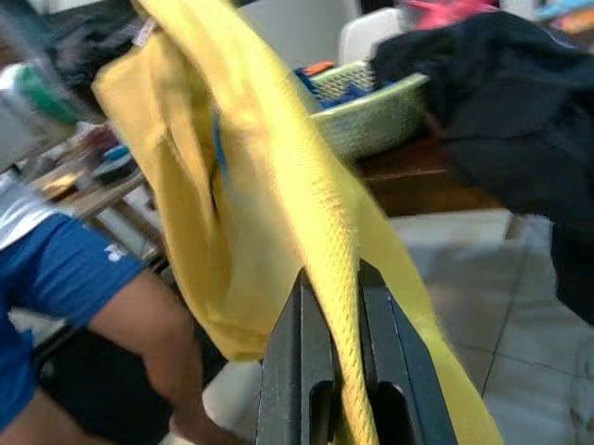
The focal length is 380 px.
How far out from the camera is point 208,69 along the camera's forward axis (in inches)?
4.66

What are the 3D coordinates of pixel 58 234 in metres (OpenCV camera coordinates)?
(-0.430, 0.036, 0.664)

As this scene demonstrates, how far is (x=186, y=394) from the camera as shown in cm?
82.5

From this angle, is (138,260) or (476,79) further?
(138,260)

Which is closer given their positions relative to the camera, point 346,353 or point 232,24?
point 346,353

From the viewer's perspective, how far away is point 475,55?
1.457 feet

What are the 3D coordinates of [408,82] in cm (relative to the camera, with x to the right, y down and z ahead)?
(14.2, -16.7, 47.2)

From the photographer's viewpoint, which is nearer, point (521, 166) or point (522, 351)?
point (521, 166)

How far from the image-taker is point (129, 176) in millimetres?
915

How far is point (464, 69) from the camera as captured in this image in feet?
1.475

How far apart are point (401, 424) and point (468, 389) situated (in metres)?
0.071

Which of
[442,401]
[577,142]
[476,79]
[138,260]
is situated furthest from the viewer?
[138,260]

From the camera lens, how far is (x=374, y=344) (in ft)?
0.229

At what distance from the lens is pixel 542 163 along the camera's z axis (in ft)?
1.175

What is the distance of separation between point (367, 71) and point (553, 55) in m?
0.336

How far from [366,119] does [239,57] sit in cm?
40.5

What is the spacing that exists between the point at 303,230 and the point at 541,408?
100.3cm

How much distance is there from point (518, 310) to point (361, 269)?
1.136 metres

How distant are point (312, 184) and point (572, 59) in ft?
1.468

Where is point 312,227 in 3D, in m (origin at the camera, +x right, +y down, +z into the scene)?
(0.003, 0.003, 0.080)

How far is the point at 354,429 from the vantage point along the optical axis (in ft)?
0.211

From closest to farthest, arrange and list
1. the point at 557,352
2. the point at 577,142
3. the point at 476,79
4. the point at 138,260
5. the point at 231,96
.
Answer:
the point at 231,96 < the point at 577,142 < the point at 476,79 < the point at 138,260 < the point at 557,352

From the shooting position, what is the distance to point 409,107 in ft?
1.637
